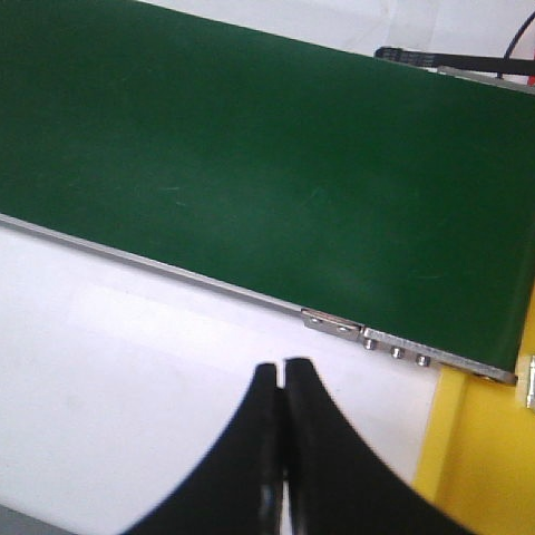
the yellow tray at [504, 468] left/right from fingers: right: 0.13 metres
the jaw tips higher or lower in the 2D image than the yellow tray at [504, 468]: higher
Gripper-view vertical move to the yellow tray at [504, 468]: down
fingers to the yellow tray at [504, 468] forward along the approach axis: 0.15 metres
